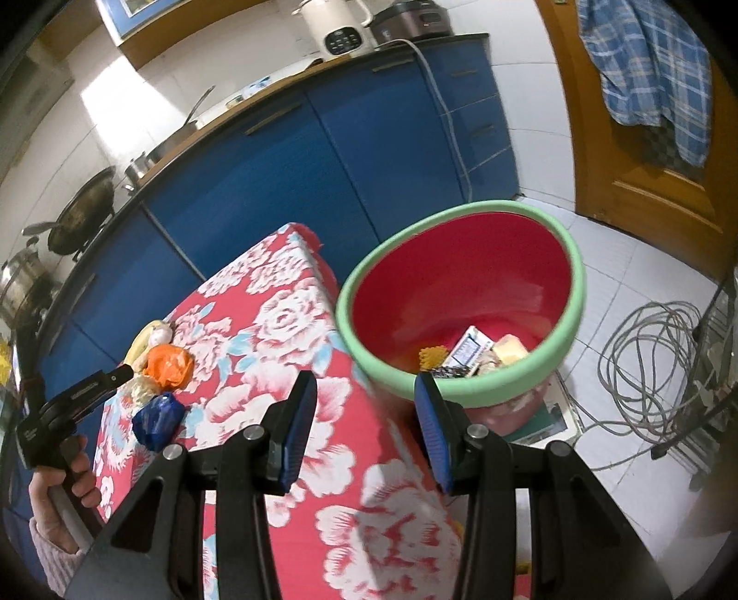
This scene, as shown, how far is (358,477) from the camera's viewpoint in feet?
0.499

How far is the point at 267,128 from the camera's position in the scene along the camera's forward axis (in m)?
0.540

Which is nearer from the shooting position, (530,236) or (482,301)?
(530,236)

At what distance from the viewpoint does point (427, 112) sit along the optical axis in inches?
28.29

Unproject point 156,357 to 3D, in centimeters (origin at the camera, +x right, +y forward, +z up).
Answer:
(-28.6, 30.2, -7.1)

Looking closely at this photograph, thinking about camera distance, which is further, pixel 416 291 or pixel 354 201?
pixel 354 201

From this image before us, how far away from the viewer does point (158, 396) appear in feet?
0.791

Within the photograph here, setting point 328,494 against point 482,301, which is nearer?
point 328,494

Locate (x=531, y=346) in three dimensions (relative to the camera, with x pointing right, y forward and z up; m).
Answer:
(0.258, 0.390, -0.064)

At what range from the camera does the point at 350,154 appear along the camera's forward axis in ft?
2.225

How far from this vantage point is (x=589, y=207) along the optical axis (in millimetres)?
815

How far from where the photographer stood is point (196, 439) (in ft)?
0.735

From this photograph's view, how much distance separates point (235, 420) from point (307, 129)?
650 millimetres

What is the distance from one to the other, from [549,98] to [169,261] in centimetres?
131.3

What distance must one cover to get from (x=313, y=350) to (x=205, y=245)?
0.527 meters

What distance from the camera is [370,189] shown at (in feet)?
2.482

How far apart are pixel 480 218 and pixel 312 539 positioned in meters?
0.360

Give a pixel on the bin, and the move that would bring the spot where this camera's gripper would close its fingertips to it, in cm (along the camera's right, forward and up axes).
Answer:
(461, 393), offset (6.3, 5.2, -2.3)
